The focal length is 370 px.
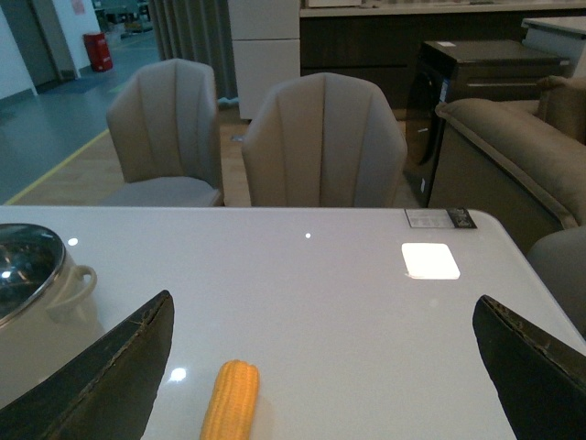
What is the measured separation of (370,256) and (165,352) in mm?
620

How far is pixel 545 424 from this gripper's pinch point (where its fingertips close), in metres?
0.055

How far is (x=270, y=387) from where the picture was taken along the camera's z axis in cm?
44.9

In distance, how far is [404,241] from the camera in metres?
0.725

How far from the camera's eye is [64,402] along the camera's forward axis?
2.43 inches

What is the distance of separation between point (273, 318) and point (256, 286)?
82mm

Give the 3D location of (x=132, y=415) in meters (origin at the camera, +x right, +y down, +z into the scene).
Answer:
(-0.035, 0.042, 0.079)

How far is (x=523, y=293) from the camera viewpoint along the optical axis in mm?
599

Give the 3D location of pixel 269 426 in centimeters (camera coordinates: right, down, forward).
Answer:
(-2.6, 22.6, 40.5)

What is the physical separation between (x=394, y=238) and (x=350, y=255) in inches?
4.30

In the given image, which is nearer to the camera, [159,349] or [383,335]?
[159,349]

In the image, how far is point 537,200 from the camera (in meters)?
1.099

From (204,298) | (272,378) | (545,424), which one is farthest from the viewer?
(204,298)

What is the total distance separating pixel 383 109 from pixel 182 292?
27.98 inches

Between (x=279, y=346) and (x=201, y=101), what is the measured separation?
3.229ft

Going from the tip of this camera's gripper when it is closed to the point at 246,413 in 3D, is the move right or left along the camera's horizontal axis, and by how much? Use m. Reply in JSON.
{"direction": "left", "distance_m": 0.056}

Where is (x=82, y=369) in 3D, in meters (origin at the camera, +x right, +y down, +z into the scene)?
(-0.040, 0.028, 0.069)

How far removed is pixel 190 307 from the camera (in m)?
0.578

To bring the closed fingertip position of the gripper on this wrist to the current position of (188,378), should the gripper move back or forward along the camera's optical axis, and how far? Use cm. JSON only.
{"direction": "forward", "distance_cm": 35.7}

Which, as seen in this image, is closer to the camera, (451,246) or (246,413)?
(246,413)

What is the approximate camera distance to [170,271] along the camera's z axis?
0.655 m

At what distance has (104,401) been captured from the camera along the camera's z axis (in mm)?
69

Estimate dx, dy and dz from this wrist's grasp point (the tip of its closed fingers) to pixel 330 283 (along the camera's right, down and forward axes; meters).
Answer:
(0.057, 0.079, 0.524)

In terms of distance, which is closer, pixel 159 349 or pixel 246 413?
pixel 159 349

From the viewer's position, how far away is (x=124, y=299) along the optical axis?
0.588 metres

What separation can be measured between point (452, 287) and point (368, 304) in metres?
0.156

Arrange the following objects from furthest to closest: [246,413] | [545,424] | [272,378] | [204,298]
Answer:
[204,298] → [272,378] → [246,413] → [545,424]
